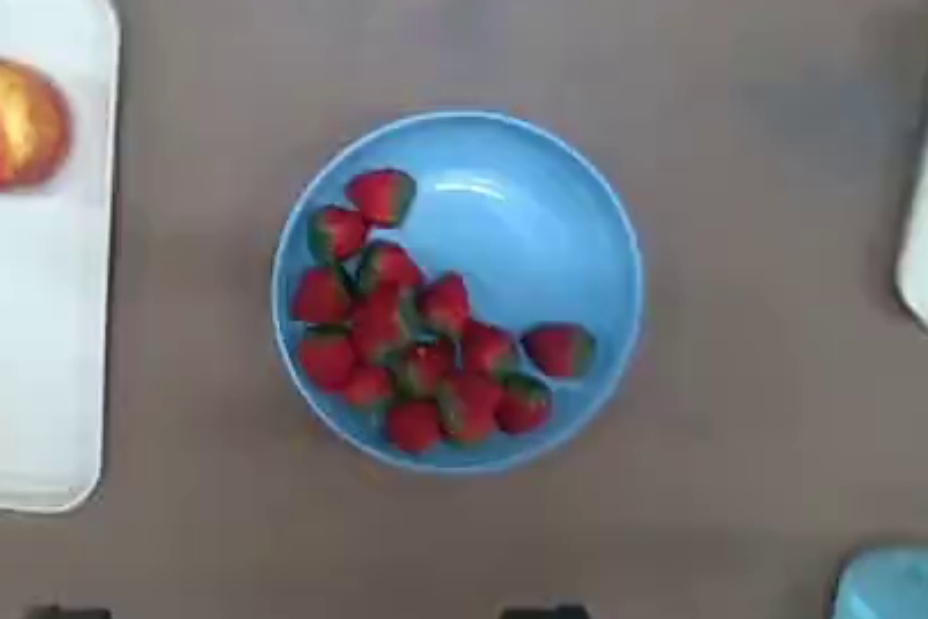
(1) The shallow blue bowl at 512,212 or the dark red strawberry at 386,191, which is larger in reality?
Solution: shallow blue bowl
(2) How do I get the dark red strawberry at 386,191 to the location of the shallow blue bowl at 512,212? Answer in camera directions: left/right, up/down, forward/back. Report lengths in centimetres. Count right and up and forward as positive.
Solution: 6.9, -0.6, 2.7
